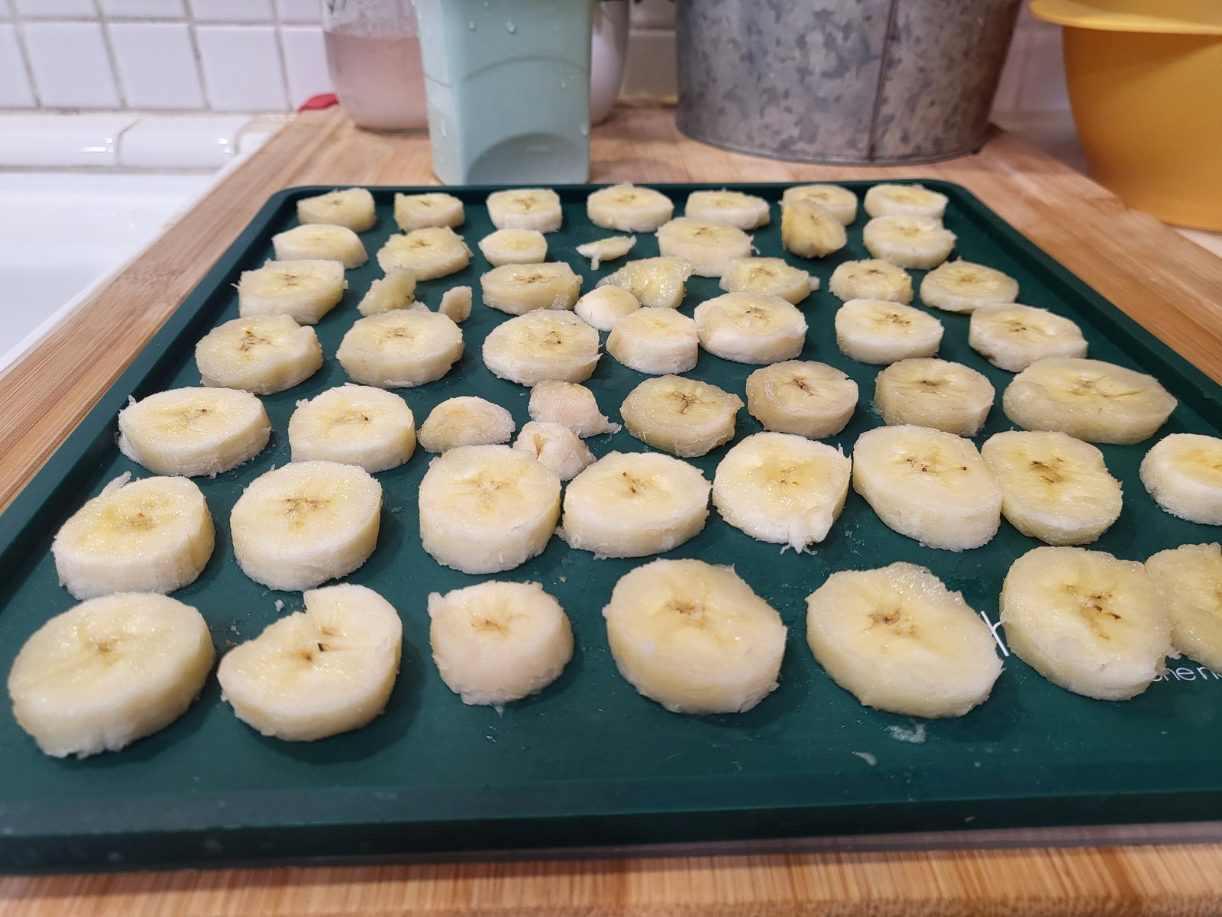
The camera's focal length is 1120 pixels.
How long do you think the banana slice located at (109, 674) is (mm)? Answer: It comes to about 34 millimeters.
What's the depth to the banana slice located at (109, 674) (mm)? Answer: Approximately 178 millimeters.
